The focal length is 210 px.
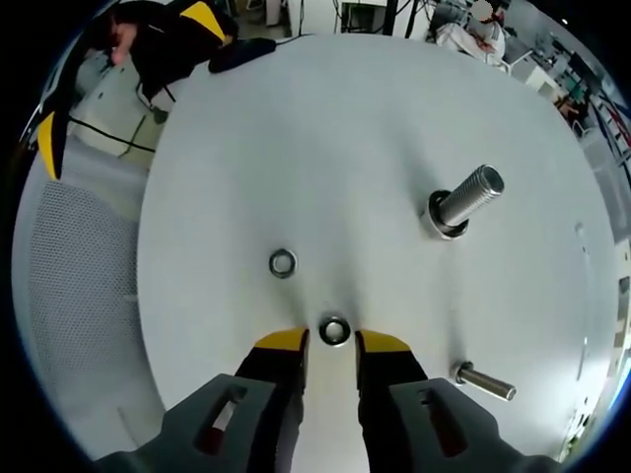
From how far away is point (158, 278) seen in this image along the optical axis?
0.432ft

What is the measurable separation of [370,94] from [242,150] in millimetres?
144

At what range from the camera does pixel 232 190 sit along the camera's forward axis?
15.0 centimetres

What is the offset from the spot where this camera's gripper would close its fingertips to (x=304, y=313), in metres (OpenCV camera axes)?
(-0.016, -0.015, 0.000)

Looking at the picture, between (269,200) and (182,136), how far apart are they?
5.79 inches

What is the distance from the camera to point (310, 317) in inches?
4.91

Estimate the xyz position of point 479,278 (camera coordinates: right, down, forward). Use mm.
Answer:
(121, 30, 128)

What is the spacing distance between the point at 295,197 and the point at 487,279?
16.4 centimetres

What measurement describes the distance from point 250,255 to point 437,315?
13.5 cm

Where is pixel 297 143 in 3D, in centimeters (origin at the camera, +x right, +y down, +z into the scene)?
(-2.2, -8.0, 16.0)

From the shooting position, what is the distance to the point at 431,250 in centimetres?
13.4

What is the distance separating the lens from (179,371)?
0.112m

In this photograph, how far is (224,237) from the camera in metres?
0.140

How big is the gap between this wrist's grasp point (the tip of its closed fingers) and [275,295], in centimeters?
4.4

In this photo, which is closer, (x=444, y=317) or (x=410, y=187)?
(x=444, y=317)

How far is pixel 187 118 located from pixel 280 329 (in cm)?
25.1

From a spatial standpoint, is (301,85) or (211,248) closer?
(211,248)

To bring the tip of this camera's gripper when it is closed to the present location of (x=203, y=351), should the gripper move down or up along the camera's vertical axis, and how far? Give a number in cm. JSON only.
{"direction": "down", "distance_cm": 1.9}

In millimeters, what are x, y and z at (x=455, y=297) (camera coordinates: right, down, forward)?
(94, 41, 125)

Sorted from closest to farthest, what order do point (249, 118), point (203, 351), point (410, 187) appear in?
point (203, 351) < point (410, 187) < point (249, 118)

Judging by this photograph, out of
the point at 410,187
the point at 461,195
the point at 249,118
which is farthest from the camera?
the point at 249,118

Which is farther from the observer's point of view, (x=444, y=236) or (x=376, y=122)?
(x=376, y=122)

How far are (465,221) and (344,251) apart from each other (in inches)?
3.48

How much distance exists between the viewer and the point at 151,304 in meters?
0.126

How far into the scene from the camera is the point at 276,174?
15.2 centimetres

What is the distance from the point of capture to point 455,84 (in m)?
0.197

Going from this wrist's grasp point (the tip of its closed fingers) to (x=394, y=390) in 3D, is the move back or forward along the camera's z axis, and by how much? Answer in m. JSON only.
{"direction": "back", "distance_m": 0.069}
